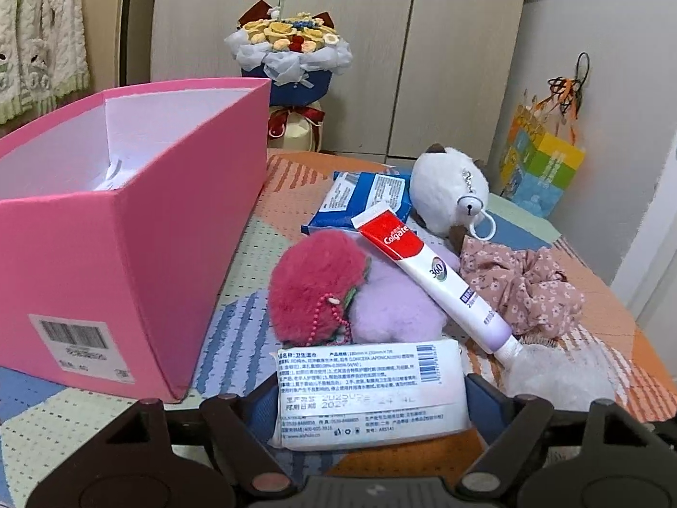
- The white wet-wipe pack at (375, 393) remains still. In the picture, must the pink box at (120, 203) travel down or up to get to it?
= down
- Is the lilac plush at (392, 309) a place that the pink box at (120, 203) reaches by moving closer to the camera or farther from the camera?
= farther
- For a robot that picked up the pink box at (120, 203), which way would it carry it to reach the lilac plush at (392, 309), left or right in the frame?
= right
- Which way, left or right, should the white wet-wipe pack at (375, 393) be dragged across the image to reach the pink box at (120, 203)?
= left
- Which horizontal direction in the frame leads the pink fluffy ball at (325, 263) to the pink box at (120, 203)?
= left
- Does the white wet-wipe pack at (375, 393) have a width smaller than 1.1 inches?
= no
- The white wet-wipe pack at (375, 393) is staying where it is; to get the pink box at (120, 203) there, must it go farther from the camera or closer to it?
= farther
